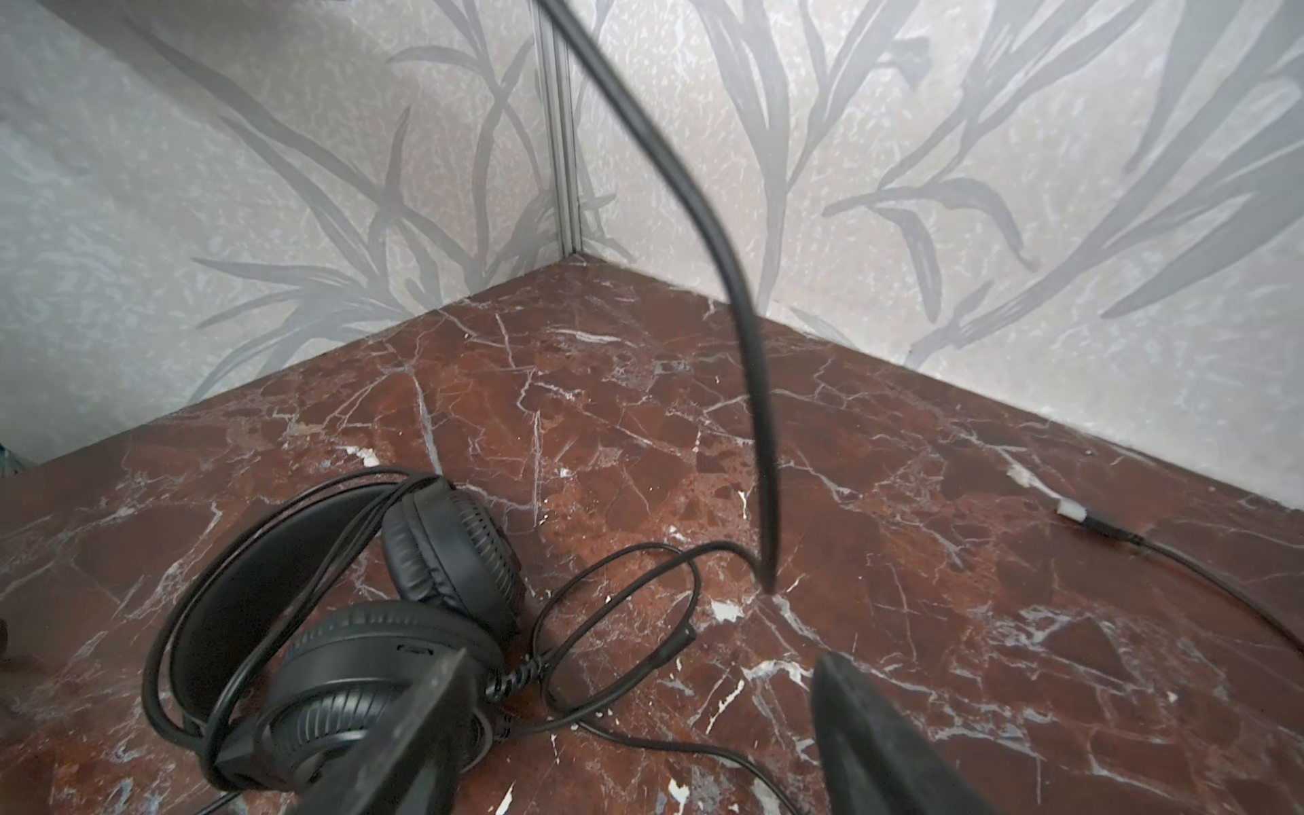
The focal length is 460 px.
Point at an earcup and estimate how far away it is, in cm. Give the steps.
Position in the image: (450, 558)
Endpoints: (402, 499), (508, 639)
Apparent size = sqrt((508 - 402)**2 + (639 - 499)**2) = 176 px
Actual size ~ 9.2 cm
Depth = focal length * actual size / apparent size = 460 * 9.2 / 176 = 24.0 cm
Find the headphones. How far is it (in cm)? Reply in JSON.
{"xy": [369, 649], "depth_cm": 19.3}
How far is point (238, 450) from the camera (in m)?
0.436
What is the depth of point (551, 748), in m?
0.250
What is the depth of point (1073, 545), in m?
0.341
